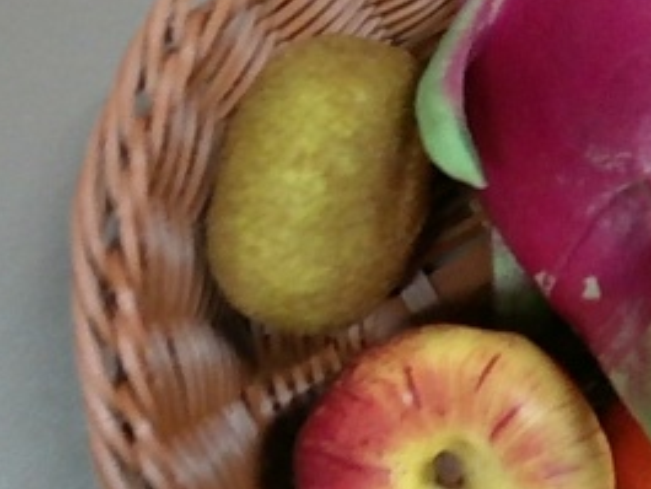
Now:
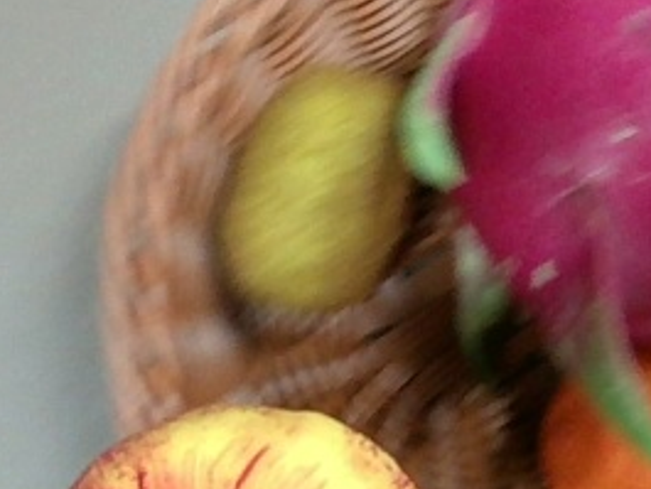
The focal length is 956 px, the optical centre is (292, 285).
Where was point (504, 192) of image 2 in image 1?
[543, 189]
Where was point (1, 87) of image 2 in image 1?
out of view
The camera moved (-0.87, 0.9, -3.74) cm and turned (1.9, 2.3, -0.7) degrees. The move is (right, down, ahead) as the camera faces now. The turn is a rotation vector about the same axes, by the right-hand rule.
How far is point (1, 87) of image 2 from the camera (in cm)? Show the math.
Same point in image 1: out of view, so can't triangulate
Depth ≈ 30.6 cm
